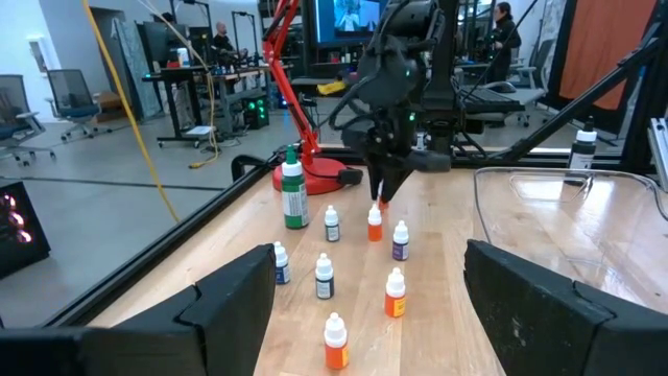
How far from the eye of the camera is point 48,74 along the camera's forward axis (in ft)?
12.804

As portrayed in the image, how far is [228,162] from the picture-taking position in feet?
11.157

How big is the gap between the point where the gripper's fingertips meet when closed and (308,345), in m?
0.217

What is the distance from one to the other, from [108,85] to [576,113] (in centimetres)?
571.3

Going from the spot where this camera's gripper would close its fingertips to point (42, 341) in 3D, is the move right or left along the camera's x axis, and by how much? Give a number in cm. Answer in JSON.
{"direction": "left", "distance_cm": 4.1}

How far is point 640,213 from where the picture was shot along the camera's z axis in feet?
1.565

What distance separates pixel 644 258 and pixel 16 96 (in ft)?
17.041

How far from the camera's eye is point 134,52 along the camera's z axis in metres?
4.587

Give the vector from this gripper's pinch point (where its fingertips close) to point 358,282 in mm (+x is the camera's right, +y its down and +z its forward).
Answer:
(14, 80, 258)

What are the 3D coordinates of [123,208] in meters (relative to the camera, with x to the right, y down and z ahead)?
(-1.592, 0.125, 2.505)

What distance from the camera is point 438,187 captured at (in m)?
0.604

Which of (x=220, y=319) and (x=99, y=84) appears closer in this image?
(x=220, y=319)

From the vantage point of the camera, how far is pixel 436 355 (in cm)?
27.4

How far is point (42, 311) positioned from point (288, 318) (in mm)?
1770

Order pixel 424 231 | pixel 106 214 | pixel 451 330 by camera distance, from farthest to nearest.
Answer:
1. pixel 106 214
2. pixel 424 231
3. pixel 451 330

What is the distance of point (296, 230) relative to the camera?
1.587ft

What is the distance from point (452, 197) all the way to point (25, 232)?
93.62 inches

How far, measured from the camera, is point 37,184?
3096 mm

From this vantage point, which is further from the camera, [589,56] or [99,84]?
[99,84]

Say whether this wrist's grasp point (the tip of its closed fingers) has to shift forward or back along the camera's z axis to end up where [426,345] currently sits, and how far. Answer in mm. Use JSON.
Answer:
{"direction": "forward", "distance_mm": 174}

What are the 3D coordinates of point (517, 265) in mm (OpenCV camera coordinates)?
(45, 18, 83)

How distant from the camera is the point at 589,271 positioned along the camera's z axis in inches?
14.28

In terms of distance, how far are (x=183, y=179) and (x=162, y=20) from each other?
5.757 feet

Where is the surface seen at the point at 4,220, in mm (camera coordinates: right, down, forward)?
(-1795, 158, 1810)

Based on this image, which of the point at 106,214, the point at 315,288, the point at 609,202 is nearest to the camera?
the point at 315,288

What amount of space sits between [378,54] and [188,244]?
0.345m

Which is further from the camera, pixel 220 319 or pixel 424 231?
pixel 424 231
